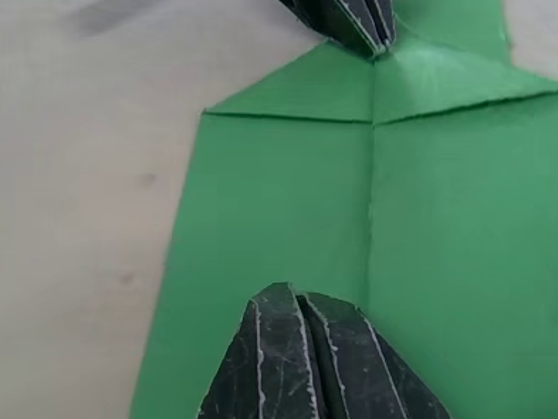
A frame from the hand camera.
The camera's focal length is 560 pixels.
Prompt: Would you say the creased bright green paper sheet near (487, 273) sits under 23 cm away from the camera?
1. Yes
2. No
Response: 1

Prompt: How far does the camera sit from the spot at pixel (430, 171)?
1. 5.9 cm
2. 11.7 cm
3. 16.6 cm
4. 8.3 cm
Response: 2

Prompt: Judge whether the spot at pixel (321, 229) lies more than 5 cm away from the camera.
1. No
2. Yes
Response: 2

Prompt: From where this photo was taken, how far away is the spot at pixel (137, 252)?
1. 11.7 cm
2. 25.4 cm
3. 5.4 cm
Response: 1

